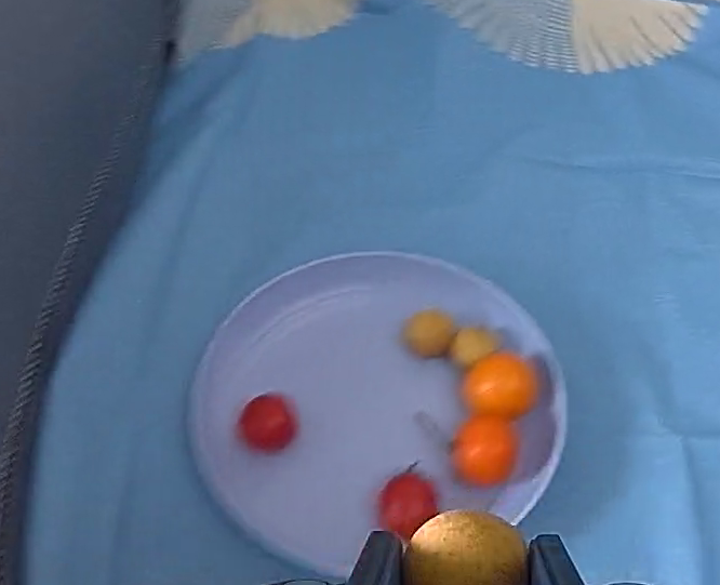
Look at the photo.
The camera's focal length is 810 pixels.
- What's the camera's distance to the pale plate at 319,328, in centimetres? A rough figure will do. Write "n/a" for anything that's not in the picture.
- Its depth is about 46 centimetres.
